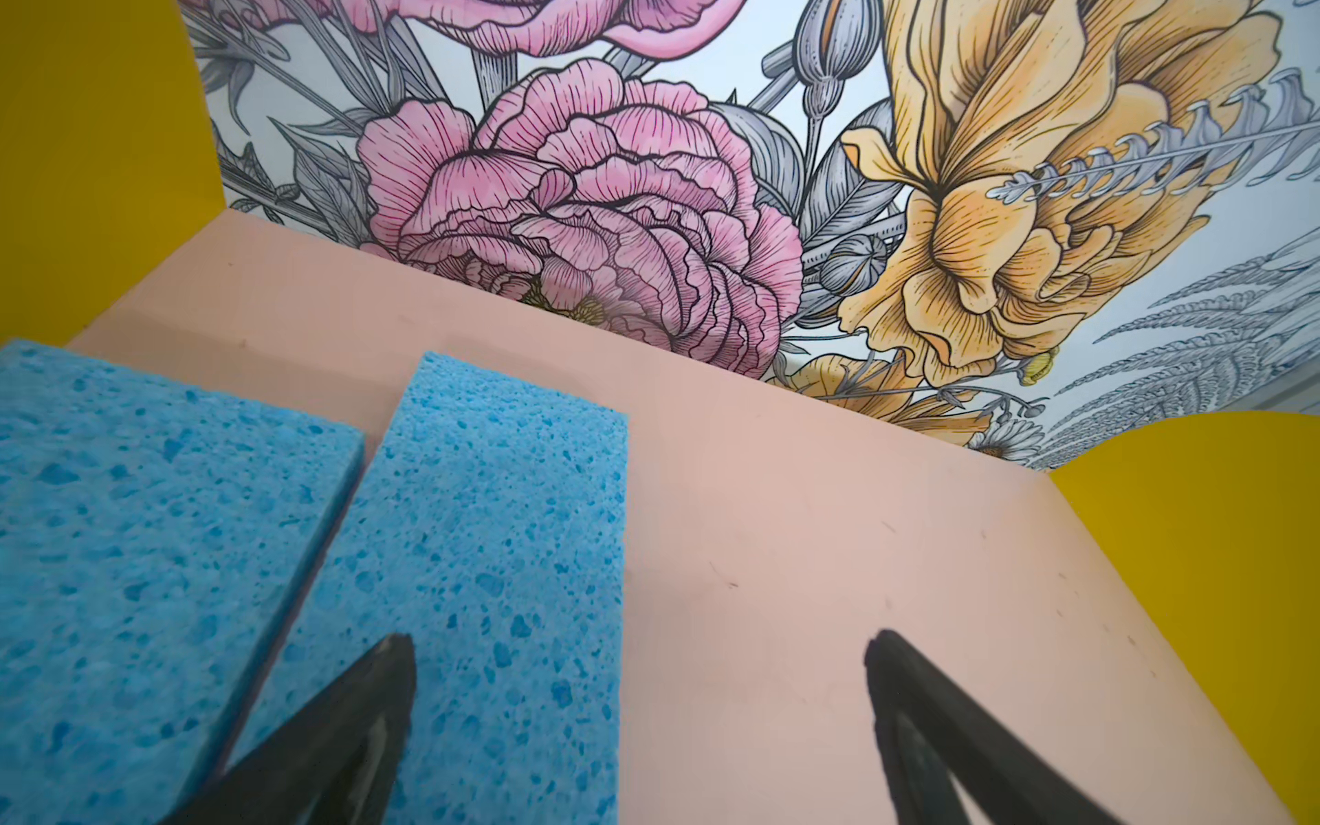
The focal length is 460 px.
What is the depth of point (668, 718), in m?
0.130
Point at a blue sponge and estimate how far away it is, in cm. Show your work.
Position in the image: (474, 557)
Edge pixels: (335, 540), (619, 670)
Span in pixels = sqrt((619 - 335)^2 + (670 - 540)^2) = 312 px
Actual span: about 7.5 cm
Depth = focal length * actual span / span in pixels = 460 * 7.5 / 312 = 11.1 cm
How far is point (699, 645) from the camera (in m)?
0.147
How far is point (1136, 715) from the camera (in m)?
0.211
